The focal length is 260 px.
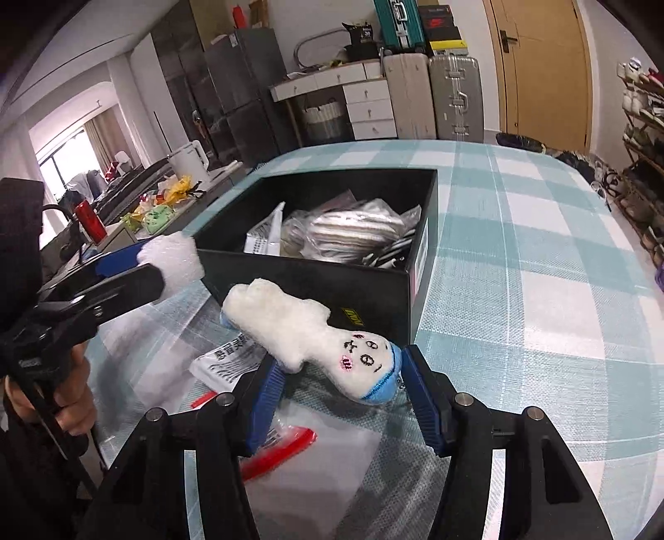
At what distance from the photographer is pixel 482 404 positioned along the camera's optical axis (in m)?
0.070

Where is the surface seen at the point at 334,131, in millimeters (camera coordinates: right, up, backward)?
(-79, 1267, -1770)

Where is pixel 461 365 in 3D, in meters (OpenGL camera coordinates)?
(0.072, -0.047, -0.140)

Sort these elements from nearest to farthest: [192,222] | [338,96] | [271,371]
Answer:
[271,371]
[192,222]
[338,96]

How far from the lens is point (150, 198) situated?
811 mm

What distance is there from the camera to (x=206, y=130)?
84.59 inches

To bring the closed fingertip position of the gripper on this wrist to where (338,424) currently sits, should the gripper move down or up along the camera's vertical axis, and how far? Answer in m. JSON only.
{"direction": "down", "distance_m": 0.041}

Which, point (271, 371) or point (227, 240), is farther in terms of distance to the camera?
point (227, 240)

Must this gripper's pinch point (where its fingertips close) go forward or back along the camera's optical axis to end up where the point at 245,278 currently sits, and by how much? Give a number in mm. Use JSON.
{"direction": "forward", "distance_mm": 28}

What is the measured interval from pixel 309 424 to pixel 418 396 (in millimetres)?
78

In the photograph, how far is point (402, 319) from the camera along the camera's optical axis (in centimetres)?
12.4

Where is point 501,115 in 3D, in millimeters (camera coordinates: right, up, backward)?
(1310, 1450, -1456)

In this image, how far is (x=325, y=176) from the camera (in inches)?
8.17

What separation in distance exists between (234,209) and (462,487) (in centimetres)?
24.3

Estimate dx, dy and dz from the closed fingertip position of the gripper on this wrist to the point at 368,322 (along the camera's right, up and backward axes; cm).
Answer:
(1.2, 1.8, -0.8)

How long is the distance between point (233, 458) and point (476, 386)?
0.434ft

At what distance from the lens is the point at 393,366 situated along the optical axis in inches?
4.12

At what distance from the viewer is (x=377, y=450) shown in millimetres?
117

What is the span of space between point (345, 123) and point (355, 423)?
7.122ft

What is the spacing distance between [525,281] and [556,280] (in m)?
0.035

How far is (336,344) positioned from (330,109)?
2.097 m

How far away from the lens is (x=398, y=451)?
0.374 feet

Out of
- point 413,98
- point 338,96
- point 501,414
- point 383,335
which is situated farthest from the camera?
point 338,96

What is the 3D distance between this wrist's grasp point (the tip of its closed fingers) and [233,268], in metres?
0.091

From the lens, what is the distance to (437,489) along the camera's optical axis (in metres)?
0.094

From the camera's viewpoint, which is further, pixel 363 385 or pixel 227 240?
pixel 227 240

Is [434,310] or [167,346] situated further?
[167,346]
